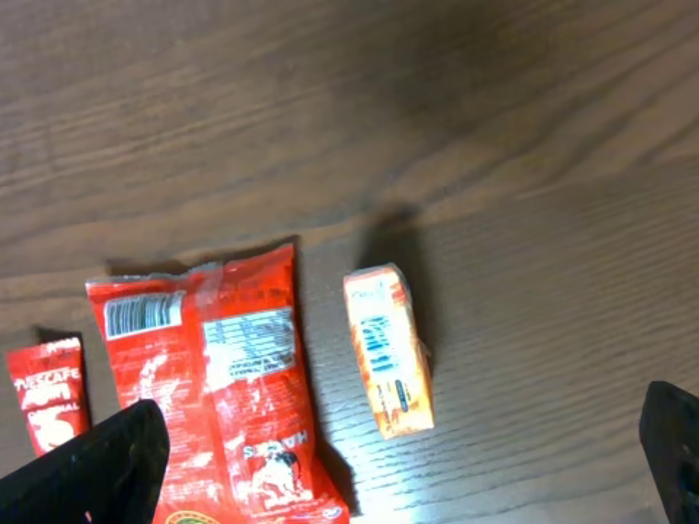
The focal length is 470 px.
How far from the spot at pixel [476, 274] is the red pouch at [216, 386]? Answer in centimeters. ~14.6 centimetres
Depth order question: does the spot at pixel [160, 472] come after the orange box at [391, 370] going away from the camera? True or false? false
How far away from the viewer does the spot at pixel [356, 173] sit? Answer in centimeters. ~26.1 centimetres
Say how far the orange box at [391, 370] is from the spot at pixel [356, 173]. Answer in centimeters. ~11.1 centimetres
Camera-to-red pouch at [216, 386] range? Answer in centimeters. ~24.1 centimetres
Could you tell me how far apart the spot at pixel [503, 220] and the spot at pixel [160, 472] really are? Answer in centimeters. ~20.6 centimetres
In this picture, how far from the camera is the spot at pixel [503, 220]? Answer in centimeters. ~25.1 centimetres
